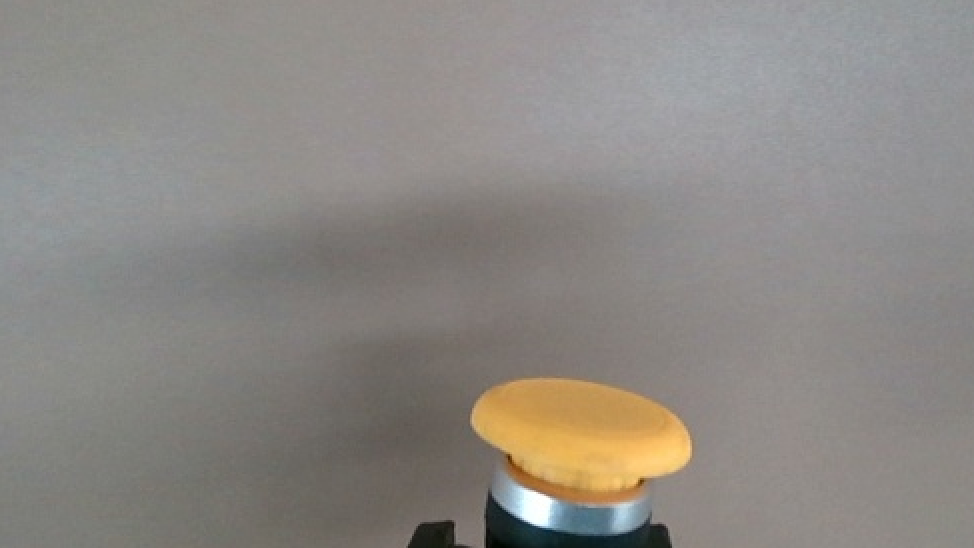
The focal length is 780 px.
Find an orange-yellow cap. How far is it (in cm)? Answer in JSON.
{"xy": [591, 439], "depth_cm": 12.6}
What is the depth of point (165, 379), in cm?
33.0
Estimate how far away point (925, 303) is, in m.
0.326
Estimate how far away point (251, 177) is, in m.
0.315
